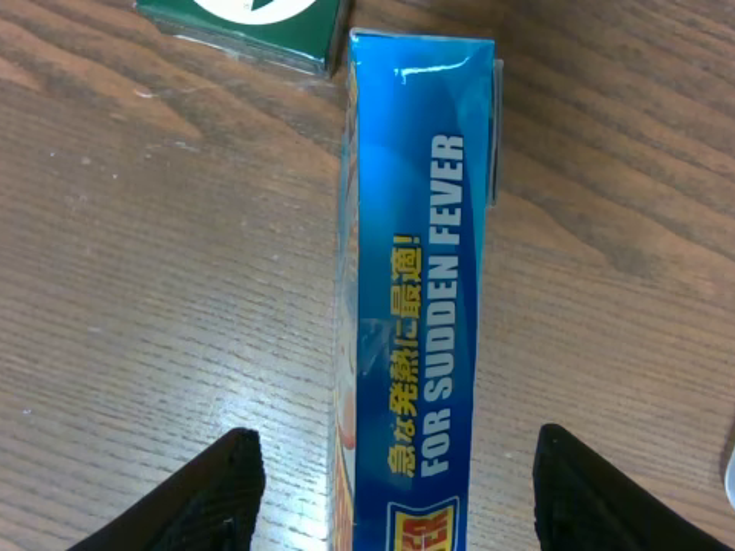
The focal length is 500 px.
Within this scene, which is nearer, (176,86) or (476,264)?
(476,264)

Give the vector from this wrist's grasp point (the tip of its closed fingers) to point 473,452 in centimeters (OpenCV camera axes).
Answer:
(4.0, 3.6, 10.0)

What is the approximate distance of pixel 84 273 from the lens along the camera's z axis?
0.189 m

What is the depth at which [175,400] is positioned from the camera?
0.636 feet

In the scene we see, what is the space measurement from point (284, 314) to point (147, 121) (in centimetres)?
8.6

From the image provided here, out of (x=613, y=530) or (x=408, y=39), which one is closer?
(x=613, y=530)

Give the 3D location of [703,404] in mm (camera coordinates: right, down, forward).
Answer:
(135, 52, 193)

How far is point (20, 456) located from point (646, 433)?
0.811 ft

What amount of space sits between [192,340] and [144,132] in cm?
7.9

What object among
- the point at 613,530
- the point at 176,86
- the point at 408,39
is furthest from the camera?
the point at 176,86

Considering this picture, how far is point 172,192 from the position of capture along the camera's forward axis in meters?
0.186

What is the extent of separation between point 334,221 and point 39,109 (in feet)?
0.376

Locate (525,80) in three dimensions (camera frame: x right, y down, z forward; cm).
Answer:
(5.9, -7.2, 18.1)

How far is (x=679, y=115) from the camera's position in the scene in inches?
7.17

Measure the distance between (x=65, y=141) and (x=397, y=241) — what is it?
0.529ft

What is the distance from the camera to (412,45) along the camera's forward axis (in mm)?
81

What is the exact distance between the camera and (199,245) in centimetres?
18.8

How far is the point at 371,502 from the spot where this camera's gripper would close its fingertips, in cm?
1.1

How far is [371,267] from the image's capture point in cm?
8.1

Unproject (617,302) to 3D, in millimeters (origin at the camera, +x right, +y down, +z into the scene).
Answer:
(97, 10, 189)

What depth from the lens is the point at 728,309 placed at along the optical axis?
0.620ft

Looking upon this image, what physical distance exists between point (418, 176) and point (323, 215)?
0.109 meters

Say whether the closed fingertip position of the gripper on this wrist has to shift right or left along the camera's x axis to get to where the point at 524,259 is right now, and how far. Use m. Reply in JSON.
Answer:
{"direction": "right", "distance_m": 0.057}

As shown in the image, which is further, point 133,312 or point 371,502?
point 133,312

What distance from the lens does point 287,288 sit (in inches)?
7.45

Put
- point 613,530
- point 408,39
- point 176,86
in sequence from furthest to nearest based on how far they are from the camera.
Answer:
1. point 176,86
2. point 408,39
3. point 613,530

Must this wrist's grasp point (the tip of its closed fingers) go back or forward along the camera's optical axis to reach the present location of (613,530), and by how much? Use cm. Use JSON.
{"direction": "back", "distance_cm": 3.6}
